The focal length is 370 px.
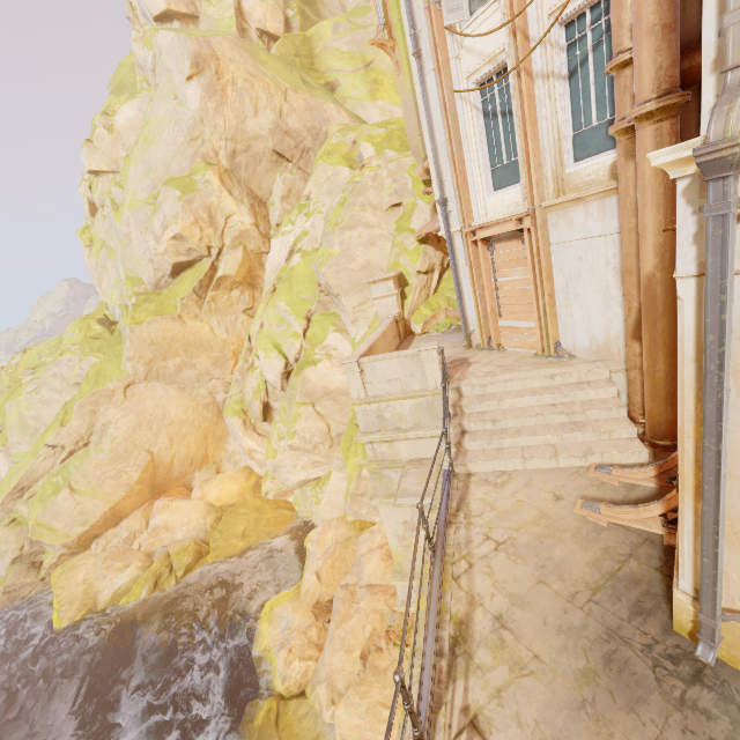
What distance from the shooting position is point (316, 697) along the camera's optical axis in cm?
1128

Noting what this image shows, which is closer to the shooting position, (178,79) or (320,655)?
(320,655)

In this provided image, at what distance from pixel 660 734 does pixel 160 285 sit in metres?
23.5

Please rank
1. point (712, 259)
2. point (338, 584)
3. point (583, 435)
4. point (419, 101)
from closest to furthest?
point (712, 259) < point (583, 435) < point (419, 101) < point (338, 584)

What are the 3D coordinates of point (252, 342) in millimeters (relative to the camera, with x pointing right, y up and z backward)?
(-6255, 1448, -19719)

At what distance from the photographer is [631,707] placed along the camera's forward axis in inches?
137

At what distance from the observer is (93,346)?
20.3 m

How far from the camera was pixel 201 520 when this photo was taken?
2012 centimetres

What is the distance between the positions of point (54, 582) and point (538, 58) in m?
28.0

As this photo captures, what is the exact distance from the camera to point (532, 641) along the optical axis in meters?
4.24

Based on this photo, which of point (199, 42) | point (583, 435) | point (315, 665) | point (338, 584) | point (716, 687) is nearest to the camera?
point (716, 687)

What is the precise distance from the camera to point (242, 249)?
1927cm

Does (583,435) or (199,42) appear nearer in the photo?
(583,435)

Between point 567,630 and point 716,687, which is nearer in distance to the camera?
point 716,687

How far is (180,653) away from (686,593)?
1867cm

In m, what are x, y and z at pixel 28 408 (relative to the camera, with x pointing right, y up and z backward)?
(-18.79, -2.13, -20.34)

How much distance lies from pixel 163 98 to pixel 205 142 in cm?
286

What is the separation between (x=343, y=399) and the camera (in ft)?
57.5

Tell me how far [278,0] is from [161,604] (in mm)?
37321

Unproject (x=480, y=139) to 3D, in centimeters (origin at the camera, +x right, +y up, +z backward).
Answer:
(284, 594, -953)

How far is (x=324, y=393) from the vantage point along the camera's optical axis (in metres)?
17.4

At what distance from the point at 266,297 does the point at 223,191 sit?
5621 millimetres

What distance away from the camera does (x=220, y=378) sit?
2152 centimetres
